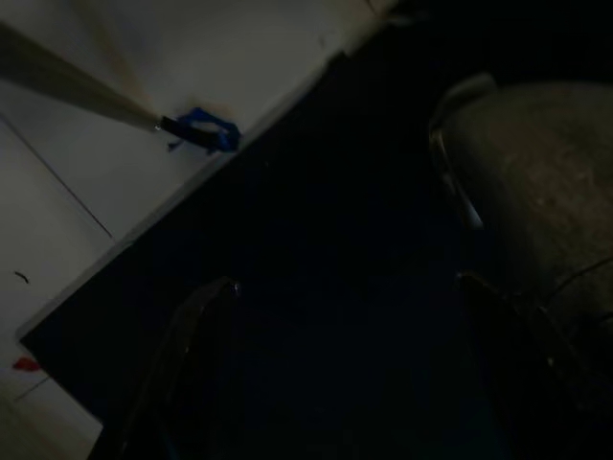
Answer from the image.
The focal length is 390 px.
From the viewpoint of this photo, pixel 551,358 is 72mm away.
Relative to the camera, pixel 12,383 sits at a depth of 894mm.
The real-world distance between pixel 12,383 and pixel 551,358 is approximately 1147mm.
